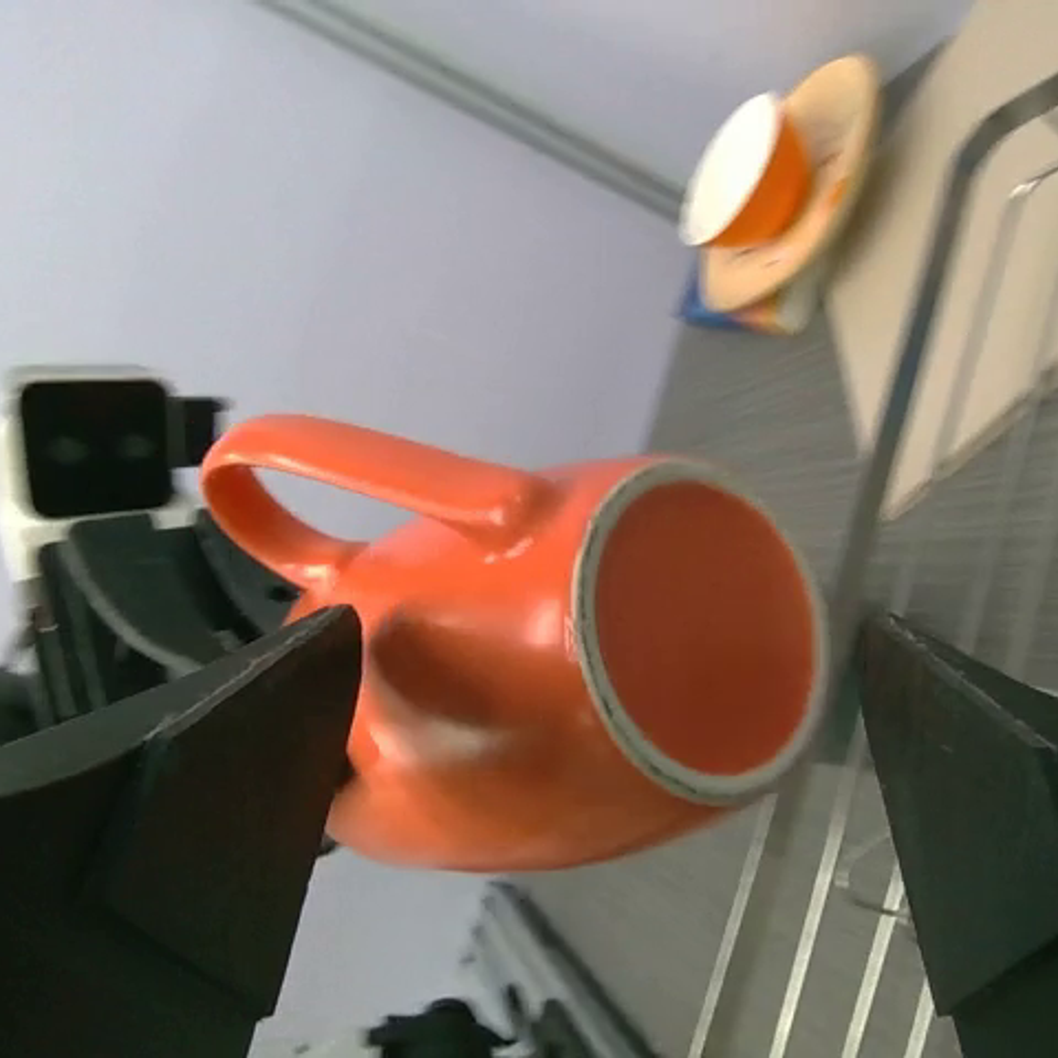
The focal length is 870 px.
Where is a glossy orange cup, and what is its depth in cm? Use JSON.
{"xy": [596, 673], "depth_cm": 12.3}
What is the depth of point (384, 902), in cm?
79.9
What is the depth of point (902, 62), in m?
0.65
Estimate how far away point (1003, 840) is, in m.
0.09
